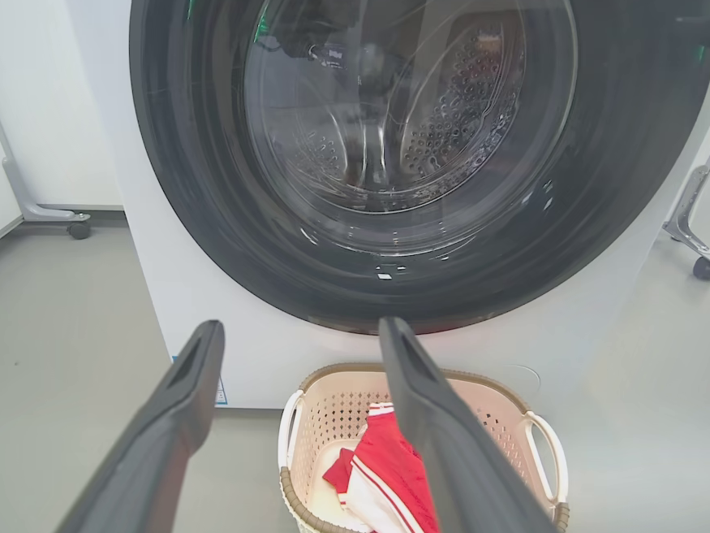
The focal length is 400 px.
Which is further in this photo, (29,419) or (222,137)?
(29,419)

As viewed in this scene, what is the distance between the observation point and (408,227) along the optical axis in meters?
0.46

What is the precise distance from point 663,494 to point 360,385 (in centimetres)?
41.7

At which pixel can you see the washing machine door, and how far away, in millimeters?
(393, 123), 401 millimeters

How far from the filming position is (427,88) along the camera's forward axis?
0.38m

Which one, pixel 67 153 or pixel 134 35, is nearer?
pixel 134 35

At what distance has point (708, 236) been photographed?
1170 millimetres

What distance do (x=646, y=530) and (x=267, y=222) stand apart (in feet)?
1.91

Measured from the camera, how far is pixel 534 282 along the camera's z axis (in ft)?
1.37

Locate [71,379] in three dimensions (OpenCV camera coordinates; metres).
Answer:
(-0.477, 0.195, 0.614)

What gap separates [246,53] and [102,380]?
0.58 metres

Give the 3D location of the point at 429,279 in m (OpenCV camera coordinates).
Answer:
(0.075, 0.015, 0.425)

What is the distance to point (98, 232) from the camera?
3.325 ft

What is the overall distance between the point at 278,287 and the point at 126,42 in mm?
269

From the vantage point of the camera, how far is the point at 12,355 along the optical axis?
639 mm

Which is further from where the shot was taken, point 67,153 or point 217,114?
point 67,153

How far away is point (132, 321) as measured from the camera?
2.447 feet

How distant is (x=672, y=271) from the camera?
102.8 cm
